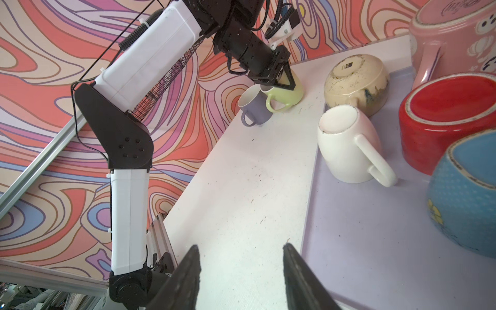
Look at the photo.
To be in the horizontal centre of the wrist-camera image, the mug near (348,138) would need to be nudged to the left.
To come in line with the gripper, the red cup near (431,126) has to travel across the image to the left.
